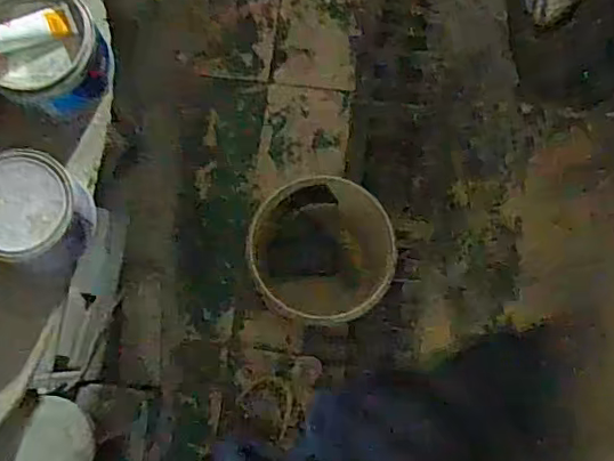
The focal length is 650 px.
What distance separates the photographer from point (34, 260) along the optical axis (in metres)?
0.79

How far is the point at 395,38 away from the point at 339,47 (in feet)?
0.48

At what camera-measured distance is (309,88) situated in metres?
1.59

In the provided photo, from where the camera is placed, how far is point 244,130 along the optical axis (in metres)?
1.58

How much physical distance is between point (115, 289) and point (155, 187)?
25.6 centimetres

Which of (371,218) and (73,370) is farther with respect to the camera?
(371,218)

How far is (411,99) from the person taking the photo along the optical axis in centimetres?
160.1

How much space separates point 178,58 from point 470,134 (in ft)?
2.37

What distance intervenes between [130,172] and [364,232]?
1.802 feet

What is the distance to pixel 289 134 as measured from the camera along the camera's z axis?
1566 mm

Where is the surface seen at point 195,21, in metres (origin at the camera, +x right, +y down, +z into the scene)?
(-0.266, -0.500, 1.545)

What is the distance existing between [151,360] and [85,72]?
0.79 meters

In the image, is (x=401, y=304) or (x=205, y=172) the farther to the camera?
(x=205, y=172)

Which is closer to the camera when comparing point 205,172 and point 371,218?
point 371,218

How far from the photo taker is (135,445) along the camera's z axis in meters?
1.30

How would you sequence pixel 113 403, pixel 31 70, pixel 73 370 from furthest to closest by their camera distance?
pixel 113 403 > pixel 73 370 > pixel 31 70

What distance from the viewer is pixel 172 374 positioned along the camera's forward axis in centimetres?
138.0

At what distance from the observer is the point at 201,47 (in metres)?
1.55

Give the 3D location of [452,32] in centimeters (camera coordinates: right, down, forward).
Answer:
(37.2, -50.6, 166.4)

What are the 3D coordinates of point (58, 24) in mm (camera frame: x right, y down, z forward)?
(-324, -269, 841)

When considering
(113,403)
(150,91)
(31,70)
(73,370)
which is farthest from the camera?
(150,91)

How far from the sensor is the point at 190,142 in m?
1.56

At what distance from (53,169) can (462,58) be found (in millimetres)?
1153
